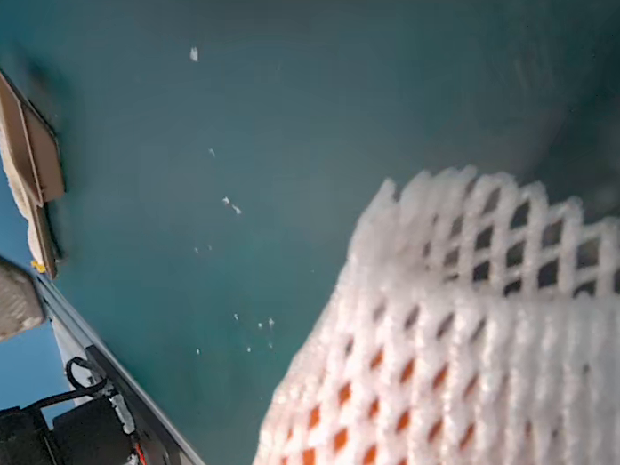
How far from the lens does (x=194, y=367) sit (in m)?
0.360

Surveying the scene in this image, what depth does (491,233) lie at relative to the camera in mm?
119

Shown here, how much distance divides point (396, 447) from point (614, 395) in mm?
41

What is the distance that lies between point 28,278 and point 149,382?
1.020 ft

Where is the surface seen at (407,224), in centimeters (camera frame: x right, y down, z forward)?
(1.9, -0.1, 12.5)

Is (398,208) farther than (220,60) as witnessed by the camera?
No

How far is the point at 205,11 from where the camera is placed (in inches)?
9.21

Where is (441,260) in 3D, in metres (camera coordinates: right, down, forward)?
(0.025, 0.005, 0.118)

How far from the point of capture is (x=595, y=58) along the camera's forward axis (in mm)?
127

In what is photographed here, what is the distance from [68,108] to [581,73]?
14.48 inches

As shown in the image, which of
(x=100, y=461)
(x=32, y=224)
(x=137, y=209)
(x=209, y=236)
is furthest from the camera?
(x=32, y=224)

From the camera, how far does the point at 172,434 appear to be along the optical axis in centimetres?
45.1

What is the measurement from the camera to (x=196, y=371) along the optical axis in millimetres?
358

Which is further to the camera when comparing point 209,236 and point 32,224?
point 32,224

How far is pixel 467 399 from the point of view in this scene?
0.111 meters

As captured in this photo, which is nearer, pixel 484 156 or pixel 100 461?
pixel 484 156

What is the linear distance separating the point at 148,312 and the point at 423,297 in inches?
12.64

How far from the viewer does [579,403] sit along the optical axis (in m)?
0.112

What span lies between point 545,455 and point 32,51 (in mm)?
453

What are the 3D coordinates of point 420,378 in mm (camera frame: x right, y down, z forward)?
(20, 25, 112)

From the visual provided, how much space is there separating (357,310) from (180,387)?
0.302 metres

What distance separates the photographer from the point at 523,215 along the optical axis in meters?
0.125

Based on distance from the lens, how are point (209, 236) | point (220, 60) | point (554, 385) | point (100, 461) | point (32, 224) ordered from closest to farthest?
point (554, 385) < point (220, 60) < point (209, 236) < point (100, 461) < point (32, 224)
